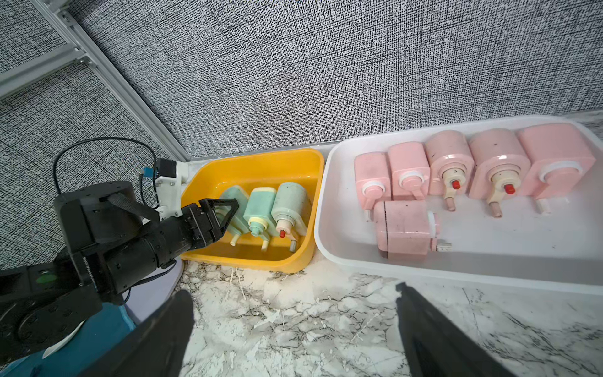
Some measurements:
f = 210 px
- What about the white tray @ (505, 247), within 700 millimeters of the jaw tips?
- Yes
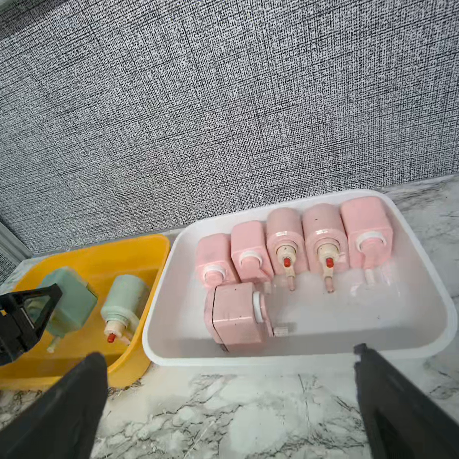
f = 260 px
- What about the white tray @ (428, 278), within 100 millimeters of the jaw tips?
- No
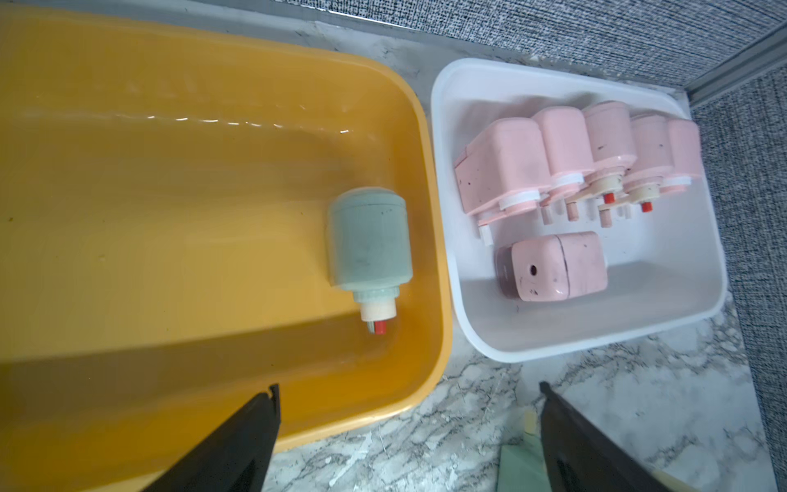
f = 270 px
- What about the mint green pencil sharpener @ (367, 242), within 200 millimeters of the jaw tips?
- Yes
